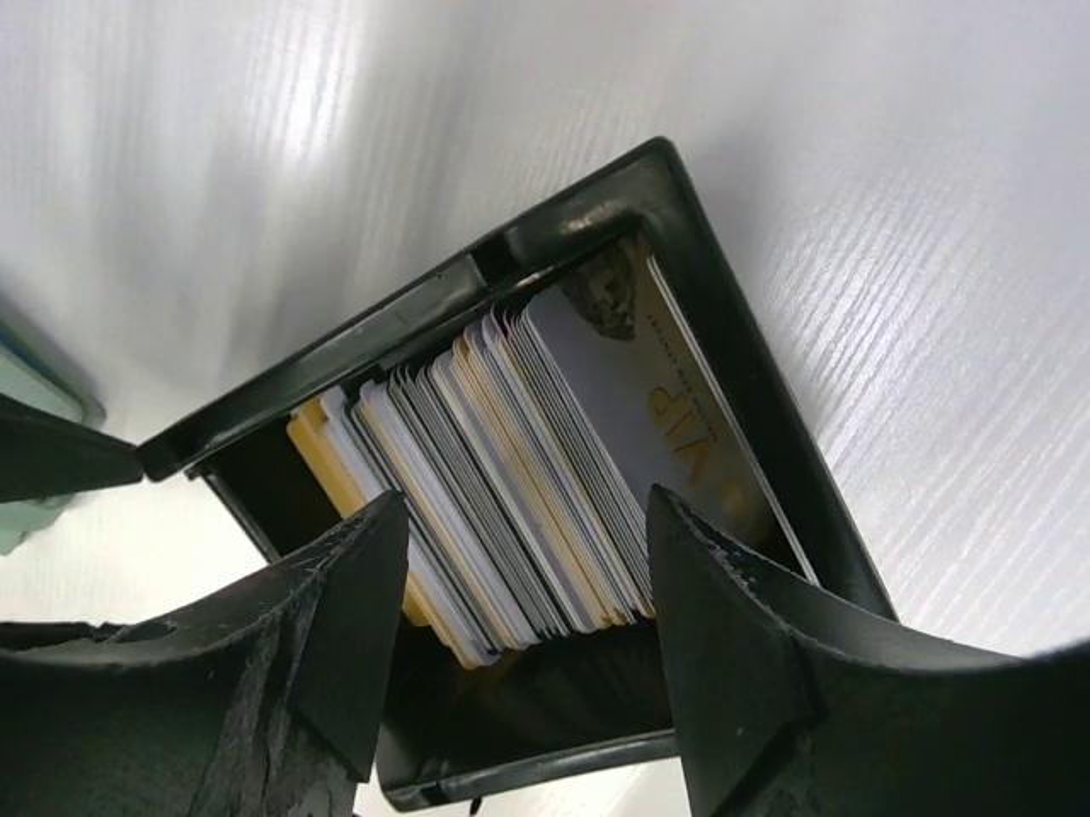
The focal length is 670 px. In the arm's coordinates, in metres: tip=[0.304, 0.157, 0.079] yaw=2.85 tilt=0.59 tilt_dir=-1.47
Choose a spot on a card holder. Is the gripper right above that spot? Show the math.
Card holder: at (573, 705)
Where the gripper would land: (546, 473)
Offset right in the image ≈ 0.011 m
Offset up in the image ≈ -0.059 m
Image right, in the arm's axes = (cos(yaw), sin(yaw)) = (cos(2.85), sin(2.85)) = (-0.958, 0.287)
Image up, in the arm's axes = (-sin(yaw), cos(yaw)) = (-0.287, -0.958)
Move = offset right * image right + offset up * image up = 0.011 * (-0.958, 0.287) + (-0.059) * (-0.287, -0.958) = (0.006, 0.060) m
Goal = tip + move = (0.304, 0.157) + (0.006, 0.060) = (0.310, 0.217) m
Length of the move = sqrt(0.006^2 + 0.060^2) = 0.060 m
Lined up (within 0.02 m)? 0.060 >= 0.02, so no
